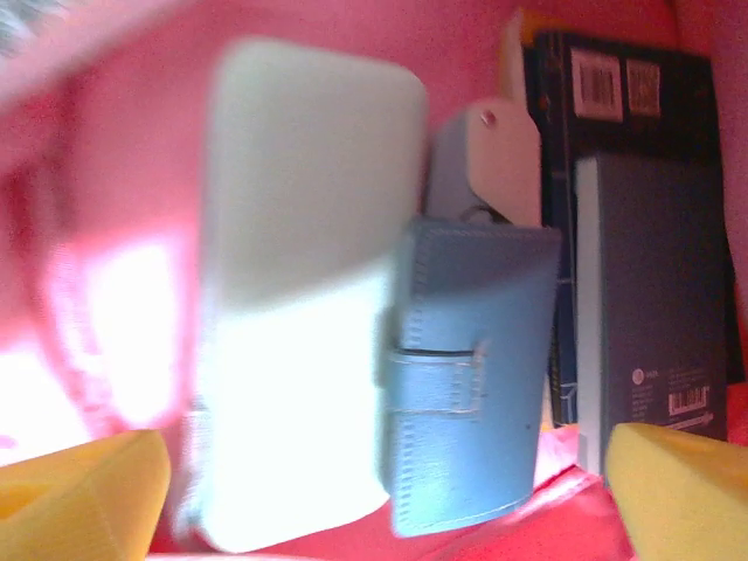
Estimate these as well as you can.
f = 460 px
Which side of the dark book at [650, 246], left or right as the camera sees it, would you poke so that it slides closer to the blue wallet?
right
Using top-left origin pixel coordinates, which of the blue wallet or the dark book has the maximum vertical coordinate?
the blue wallet
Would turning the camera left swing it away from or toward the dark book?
away from
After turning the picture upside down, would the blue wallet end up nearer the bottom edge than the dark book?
no
